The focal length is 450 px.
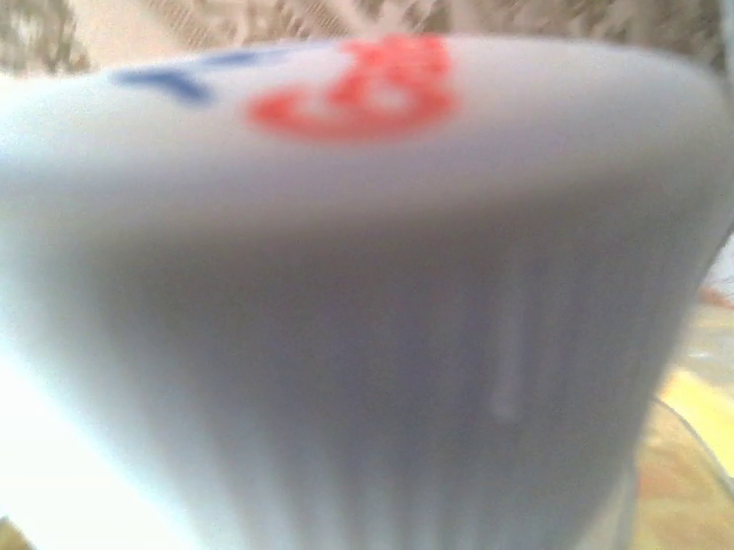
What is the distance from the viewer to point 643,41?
0.376 m

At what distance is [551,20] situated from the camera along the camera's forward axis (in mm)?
309

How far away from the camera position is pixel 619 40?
358 millimetres

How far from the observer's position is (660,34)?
15.19 inches

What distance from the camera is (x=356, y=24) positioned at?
23.1 cm

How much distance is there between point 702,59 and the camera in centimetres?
43.7

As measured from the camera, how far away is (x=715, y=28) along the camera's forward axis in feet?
1.420
